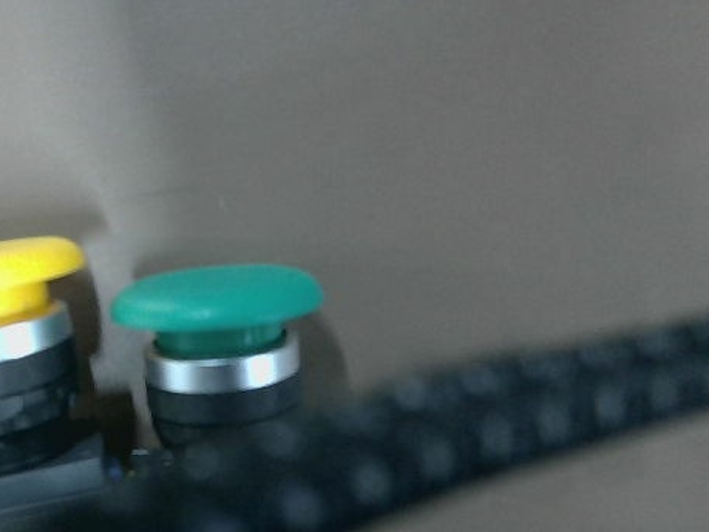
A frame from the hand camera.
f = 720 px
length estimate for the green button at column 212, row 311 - 3.8 centimetres
